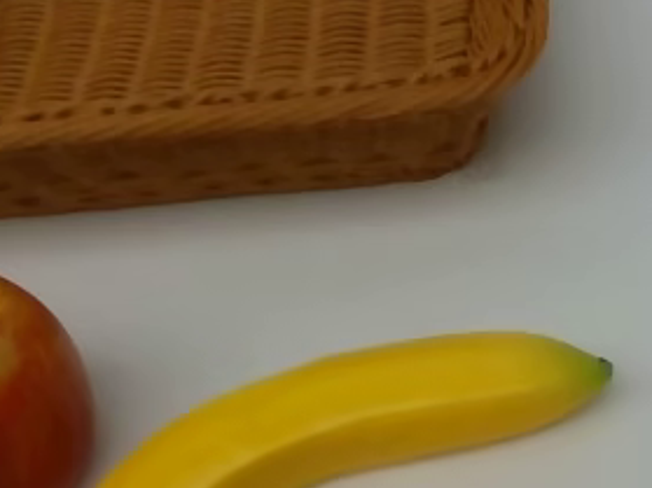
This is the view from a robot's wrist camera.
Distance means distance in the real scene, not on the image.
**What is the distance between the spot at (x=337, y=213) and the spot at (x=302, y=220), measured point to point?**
1.4cm

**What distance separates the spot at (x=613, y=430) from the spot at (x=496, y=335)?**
5.0cm

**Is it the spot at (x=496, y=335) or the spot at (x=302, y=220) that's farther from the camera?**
The spot at (x=302, y=220)

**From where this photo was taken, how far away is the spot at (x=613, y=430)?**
46.1cm

